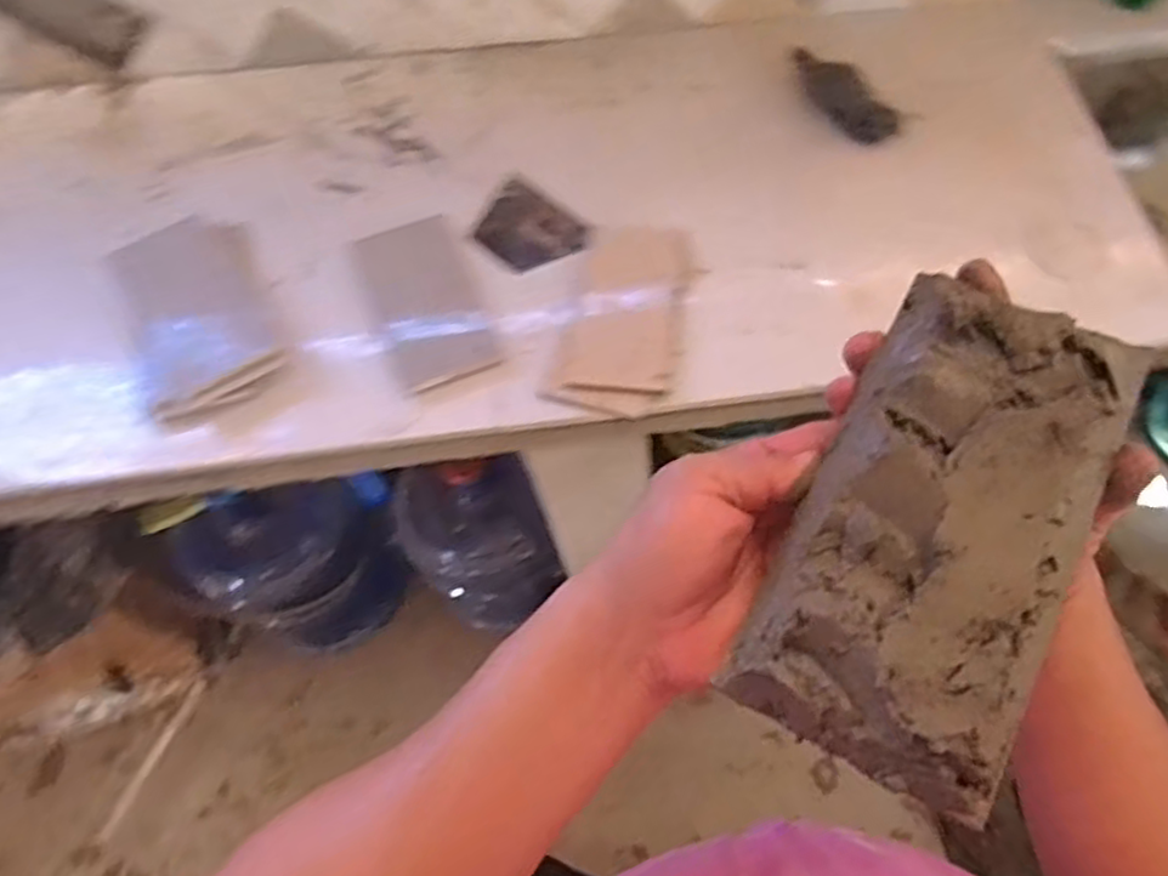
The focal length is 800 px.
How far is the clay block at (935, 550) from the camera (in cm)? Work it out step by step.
Edges: (1065, 313), (855, 767)
Physical size ≈ 18.3 cm
Size in the image = √((1065 − 855)² + (767 − 313)²) = 500 px
Distance = focal length × physical size / size in the image = 800 × 18.3 / 500 = 29.3 cm
